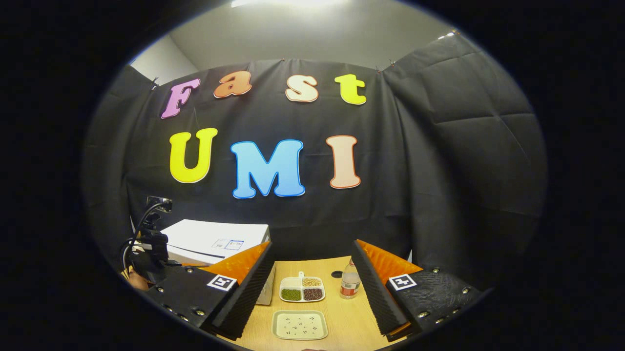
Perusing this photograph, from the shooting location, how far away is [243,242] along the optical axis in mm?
404

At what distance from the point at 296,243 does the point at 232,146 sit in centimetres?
64.2

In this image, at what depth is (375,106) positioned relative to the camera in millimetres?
809

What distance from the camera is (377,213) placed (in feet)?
2.618

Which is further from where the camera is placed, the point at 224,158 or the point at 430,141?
the point at 224,158

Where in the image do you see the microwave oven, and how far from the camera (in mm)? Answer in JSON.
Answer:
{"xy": [215, 239], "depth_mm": 390}

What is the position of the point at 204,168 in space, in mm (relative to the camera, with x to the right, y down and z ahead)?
(-539, -54, 638)

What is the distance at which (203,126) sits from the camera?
0.632 meters

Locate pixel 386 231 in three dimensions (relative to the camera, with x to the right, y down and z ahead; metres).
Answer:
(0.410, 0.336, 0.761)

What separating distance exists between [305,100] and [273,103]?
178 millimetres

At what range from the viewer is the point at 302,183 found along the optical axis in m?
0.760

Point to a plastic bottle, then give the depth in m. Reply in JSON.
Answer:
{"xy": [349, 283], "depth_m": 0.348}

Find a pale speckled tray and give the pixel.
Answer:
[299, 325]

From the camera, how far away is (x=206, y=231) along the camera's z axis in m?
0.436

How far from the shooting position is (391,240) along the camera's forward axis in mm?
741

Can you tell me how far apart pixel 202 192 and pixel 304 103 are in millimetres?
757

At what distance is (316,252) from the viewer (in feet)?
2.469

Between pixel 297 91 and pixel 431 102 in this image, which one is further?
pixel 297 91

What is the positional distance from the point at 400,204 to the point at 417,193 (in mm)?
137

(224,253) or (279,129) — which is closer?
(224,253)
